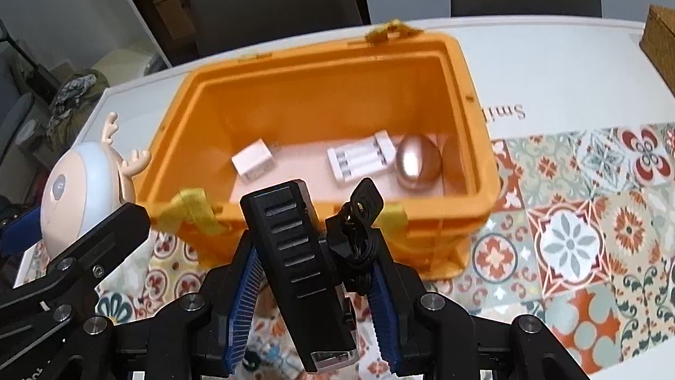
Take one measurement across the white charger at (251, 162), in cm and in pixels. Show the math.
Physical size ≈ 4.9 cm
Edge pixels: (237, 172), (269, 150)
Size in the image = √((269 − 237)² + (172 − 150)²) = 39 px
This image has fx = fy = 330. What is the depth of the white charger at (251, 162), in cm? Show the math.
Distance from the camera = focal length × physical size ÷ size in the image = 330 × 4.9 ÷ 39 = 41.5 cm
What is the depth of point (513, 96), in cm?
40.6
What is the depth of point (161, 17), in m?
1.21
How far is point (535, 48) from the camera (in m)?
0.45
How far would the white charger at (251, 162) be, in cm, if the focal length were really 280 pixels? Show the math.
Distance from the camera = focal length × physical size ÷ size in the image = 280 × 4.9 ÷ 39 = 35.2 cm
